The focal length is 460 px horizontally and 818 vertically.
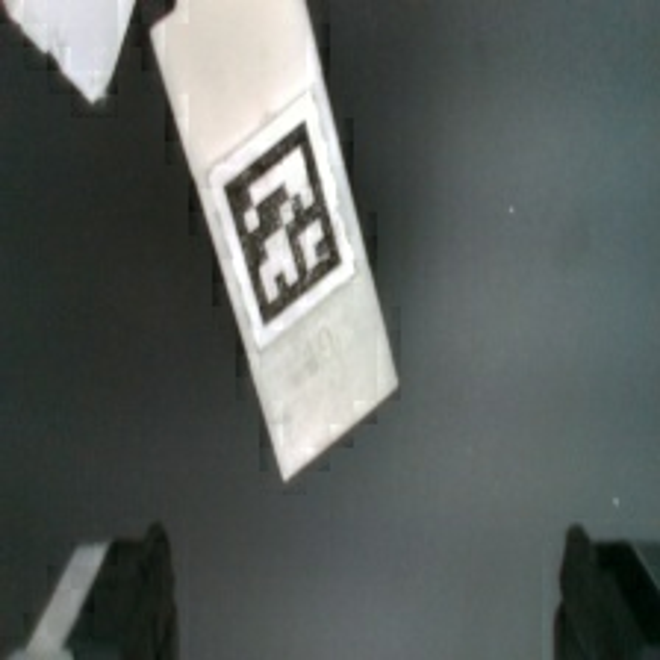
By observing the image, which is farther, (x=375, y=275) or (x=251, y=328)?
(x=375, y=275)

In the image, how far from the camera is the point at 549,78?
0.449 feet

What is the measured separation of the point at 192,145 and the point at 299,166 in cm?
2.2

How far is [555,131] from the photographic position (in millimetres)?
139

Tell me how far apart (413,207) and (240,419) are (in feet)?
0.20

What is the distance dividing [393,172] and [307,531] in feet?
0.22

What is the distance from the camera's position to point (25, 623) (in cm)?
13.7

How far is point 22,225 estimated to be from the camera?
12.3 cm

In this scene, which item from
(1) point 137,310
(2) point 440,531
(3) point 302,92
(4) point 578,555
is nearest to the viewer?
(4) point 578,555

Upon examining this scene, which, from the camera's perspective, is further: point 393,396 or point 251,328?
point 393,396

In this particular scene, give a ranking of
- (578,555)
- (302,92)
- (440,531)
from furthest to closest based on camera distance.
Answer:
1. (440,531)
2. (302,92)
3. (578,555)

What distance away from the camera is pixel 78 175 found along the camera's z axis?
123 mm

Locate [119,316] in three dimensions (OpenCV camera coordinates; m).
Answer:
(-0.060, -0.001, 0.129)

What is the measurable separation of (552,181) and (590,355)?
0.04 m

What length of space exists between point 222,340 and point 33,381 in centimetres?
5.1

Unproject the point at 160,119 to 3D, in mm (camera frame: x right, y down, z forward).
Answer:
(-46, -31, 124)

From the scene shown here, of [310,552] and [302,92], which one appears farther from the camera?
[310,552]

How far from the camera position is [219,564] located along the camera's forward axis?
142 mm

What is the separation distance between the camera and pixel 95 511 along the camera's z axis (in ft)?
0.44

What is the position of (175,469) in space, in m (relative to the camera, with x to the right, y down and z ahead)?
(-0.047, 0.024, 0.137)

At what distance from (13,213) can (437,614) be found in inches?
5.56

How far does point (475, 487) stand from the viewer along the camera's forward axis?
150 mm

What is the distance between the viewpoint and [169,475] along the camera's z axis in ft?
0.45
